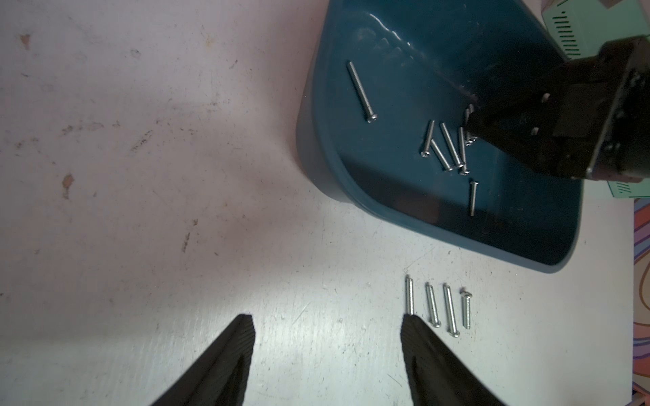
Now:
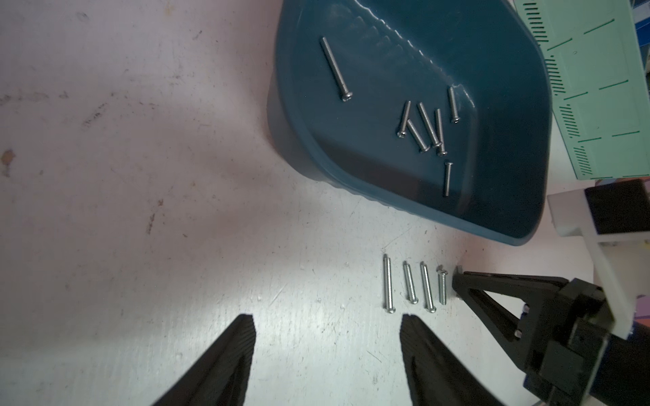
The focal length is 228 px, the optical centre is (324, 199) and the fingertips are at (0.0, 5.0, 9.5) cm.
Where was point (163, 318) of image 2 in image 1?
[193, 333]
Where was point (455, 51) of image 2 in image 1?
[477, 68]
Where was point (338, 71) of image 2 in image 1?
[363, 93]
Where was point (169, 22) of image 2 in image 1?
[208, 53]
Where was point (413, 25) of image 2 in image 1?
[436, 44]
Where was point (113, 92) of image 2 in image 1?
[158, 120]
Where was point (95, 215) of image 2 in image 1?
[138, 234]
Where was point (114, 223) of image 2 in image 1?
[154, 242]
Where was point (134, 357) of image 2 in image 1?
[166, 370]
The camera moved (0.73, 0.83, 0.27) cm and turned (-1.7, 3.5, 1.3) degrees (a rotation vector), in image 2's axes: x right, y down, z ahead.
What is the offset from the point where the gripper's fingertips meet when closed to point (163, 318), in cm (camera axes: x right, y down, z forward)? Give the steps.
Match in image 1: (193, 333)
Lens distortion: small
Without the rotation = (193, 333) rotated by (1.7, -3.5, -1.3) degrees = (179, 332)
Shift in x = 179 - 163 = 16 px
Pixels from centre = 179 - 324 = -145 px
Depth = (focal length * move right - pixels from centre * move ahead) / shift = (228 * 0.73 - (-145) * 0.27) / 16 = (166.44 - (-39.15)) / 16 = 205.59 / 16 = 12.8 cm
Right of the camera: about -9.1 cm
Down from the camera: about 6.3 cm
From the fingertips = (right, down, depth) - fingertips = (-9.1, 6.3, 12.8) - (0.0, 5.0, 9.5) = (-9.1, 1.3, 3.3) cm
Between the fingers? no
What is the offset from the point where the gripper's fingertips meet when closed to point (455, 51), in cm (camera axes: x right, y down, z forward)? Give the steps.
Match in image 1: (477, 68)
Lens distortion: small, but non-square pixels can throw off triangulation
Depth by eye: about 20.8 cm
Right of the camera: about 11.9 cm
Down from the camera: about -12.7 cm
From the fingertips = (right, down, depth) - fingertips = (11.9, -12.7, 20.8) - (0.0, 5.0, 9.5) = (11.9, -17.7, 11.3) cm
Between the fingers? no
